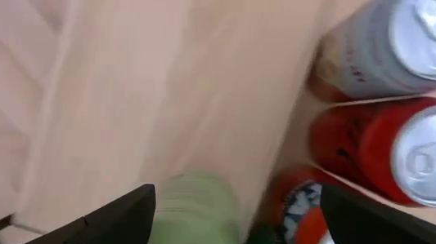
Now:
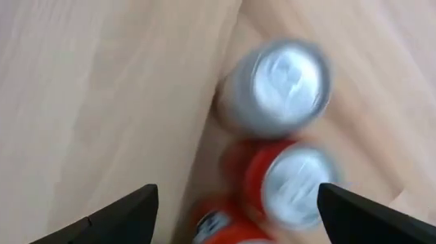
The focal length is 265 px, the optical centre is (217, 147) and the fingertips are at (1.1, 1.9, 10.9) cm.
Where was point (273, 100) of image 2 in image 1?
[418, 48]
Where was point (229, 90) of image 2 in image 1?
[345, 45]
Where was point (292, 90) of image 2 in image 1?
out of view
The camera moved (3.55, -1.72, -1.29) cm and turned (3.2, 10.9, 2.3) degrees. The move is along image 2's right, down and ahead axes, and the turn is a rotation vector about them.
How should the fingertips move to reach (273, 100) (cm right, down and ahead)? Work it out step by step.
In image 1: (418, 48)
Lens distortion: small
With the camera's turn undone = (418, 48) rotated by (-3.2, -10.9, -2.3) degrees = (342, 68)
Disparity in x = 342 − 273 = 69 px
Pixels from centre = 342 − 217 = 125 px
Depth = (focal length × move right − pixels from centre × move ahead) ÷ disparity = (265 × 3.55 − 125 × (-1.29)) ÷ 69 = (940.75 − (-161.25)) ÷ 69 = 1102 ÷ 69 = 16.0 cm
Right of the camera = (x − centre x) × depth ÷ focal length = (273 − 217) × 16.0 ÷ 265 = 3.4 cm
Down from the camera = (y − centre y) × depth ÷ focal length = (100 − 147) × 16.0 ÷ 265 = -2.8 cm
Offset = (right, down, depth) − fingertips = (3.4, -2.8, 16.0) − (1.1, 1.9, 10.9) = (2.3, -4.7, 5.1) cm
Between the fingers? no
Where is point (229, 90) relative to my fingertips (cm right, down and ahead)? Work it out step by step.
In image 1: (345, 45)
Lens distortion: small
With the camera's turn undone = (345, 45) rotated by (-3.2, -10.9, -2.3) degrees = (282, 64)
Disparity in x = 282 − 229 = 53 px
Pixels from centre = 282 − 217 = 65 px
Depth = (focal length × move right − pixels from centre × move ahead) ÷ disparity = (265 × 3.55 − 65 × (-1.29)) ÷ 53 = (940.75 − (-83.85)) ÷ 53 = 1024.6 ÷ 53 = 19.3 cm
Right of the camera = (x − centre x) × depth ÷ focal length = (229 − 217) × 19.3 ÷ 265 = 0.9 cm
Down from the camera = (y − centre y) × depth ÷ focal length = (90 − 147) × 19.3 ÷ 265 = -4.2 cm
Offset = (right, down, depth) − fingertips = (0.9, -4.2, 19.3) − (1.1, 1.9, 10.9) = (-0.2, -6.1, 8.4) cm
Between the fingers? no
